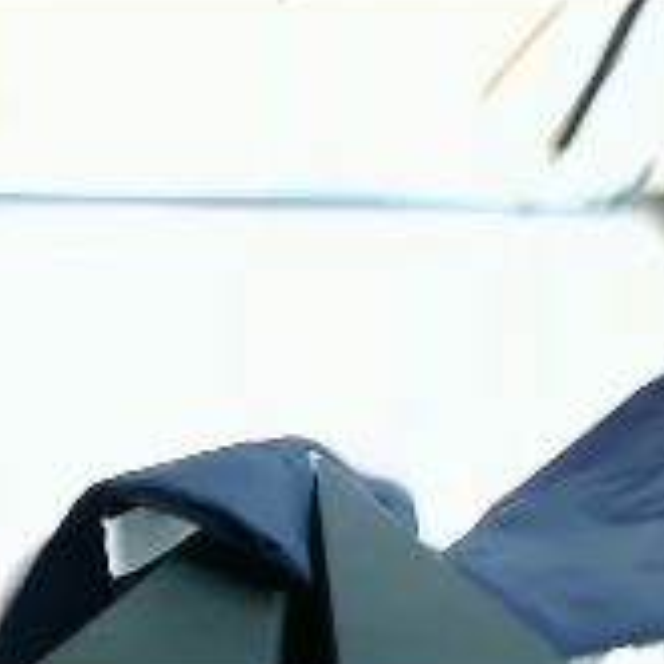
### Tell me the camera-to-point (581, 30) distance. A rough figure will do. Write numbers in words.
Forty-one inches

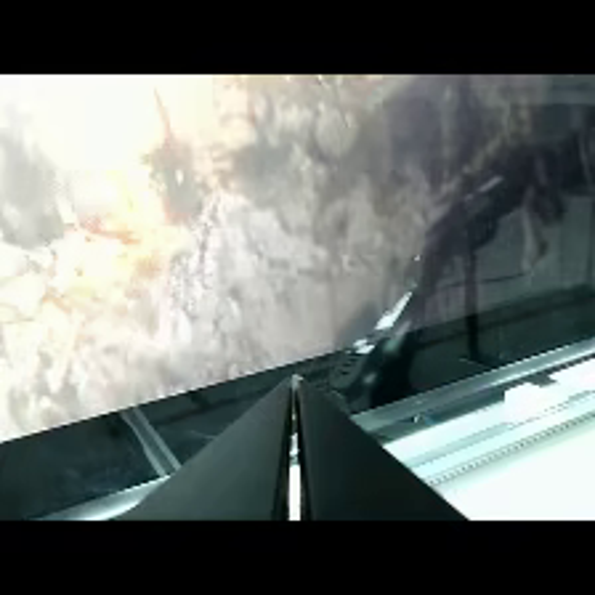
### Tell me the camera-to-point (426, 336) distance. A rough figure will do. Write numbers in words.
Fifteen inches

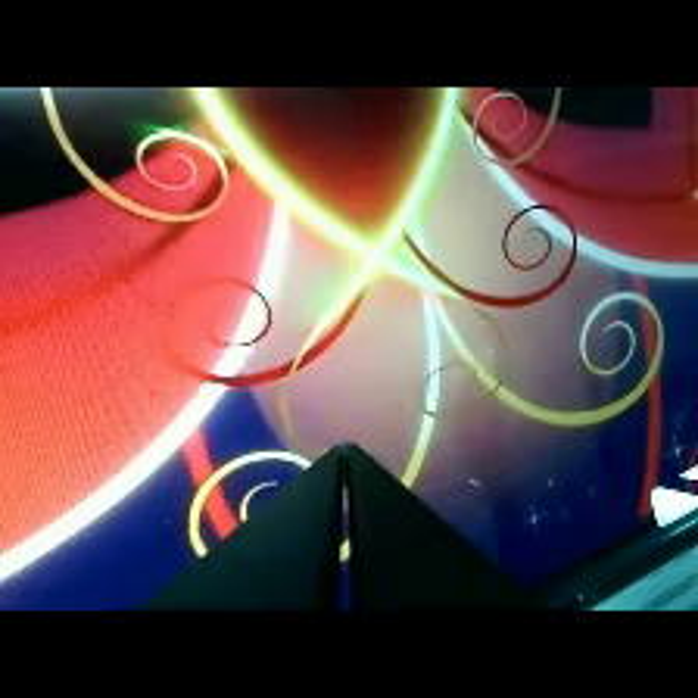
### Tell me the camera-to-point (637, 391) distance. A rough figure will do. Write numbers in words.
Sixteen inches

